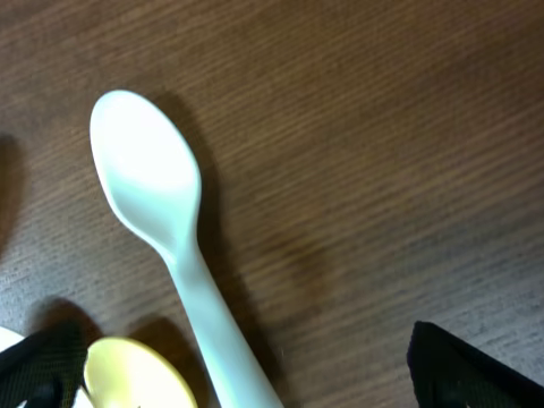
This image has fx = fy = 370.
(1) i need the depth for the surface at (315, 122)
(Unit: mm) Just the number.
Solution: 135
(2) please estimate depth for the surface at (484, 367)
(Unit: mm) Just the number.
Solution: 71
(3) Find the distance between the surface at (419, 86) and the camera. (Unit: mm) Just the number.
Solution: 135
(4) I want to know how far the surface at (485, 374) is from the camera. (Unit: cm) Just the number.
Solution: 6.9
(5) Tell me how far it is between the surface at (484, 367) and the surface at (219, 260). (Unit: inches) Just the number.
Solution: 3.4
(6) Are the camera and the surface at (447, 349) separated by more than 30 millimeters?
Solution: Yes.
